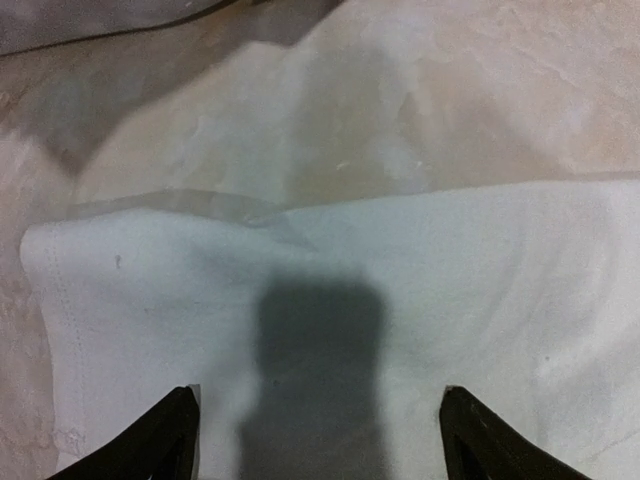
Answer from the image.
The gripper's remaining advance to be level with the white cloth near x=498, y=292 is 0.022 m.
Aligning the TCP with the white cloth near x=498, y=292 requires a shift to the right.
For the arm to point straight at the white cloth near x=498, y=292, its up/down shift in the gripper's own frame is 0.027 m up.
